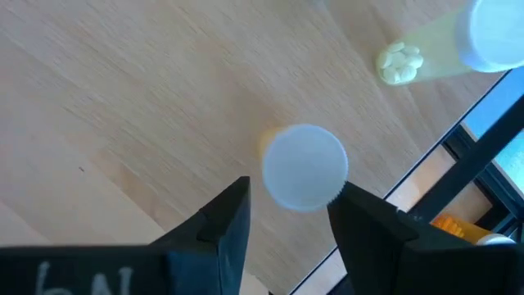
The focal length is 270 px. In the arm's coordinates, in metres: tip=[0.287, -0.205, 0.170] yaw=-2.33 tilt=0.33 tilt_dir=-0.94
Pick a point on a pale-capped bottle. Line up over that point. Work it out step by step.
Pale-capped bottle: at (304, 166)
Where the gripper would land: (285, 191)
Gap right in the picture ≈ 0.000 m
Gap up in the picture ≈ 0.014 m
Picture right, in the arm's axes = (cos(yaw), sin(yaw)) = (cos(-2.33), sin(-2.33)) = (-0.688, -0.725)
Picture up, in the arm's axes = (-sin(yaw), cos(yaw)) = (0.725, -0.688)
Move = gap right · picture right + gap up · picture up = 0.000 · (-0.688, -0.725) + 0.014 · (0.725, -0.688) = (0.010, -0.010) m
Goal = tip + move = (0.287, -0.205) + (0.010, -0.010) = (0.297, -0.215) m
Length of the move = √(0.010² + (-0.010)²) = 0.014 m
Already lined up (within 0.02 m)? 0.014 < 0.02, so yes
